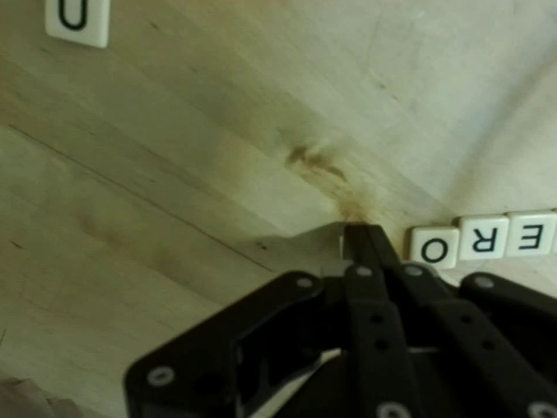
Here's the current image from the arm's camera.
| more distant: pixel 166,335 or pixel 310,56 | Pixel 166,335 |
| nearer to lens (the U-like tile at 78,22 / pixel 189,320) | The U-like tile at 78,22 |
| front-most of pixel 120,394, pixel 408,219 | Pixel 120,394 |
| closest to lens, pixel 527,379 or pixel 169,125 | Pixel 527,379 |
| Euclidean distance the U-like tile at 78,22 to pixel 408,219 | 0.137 m |
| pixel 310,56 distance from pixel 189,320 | 0.125 m |
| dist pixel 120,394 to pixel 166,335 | 0.123 m |
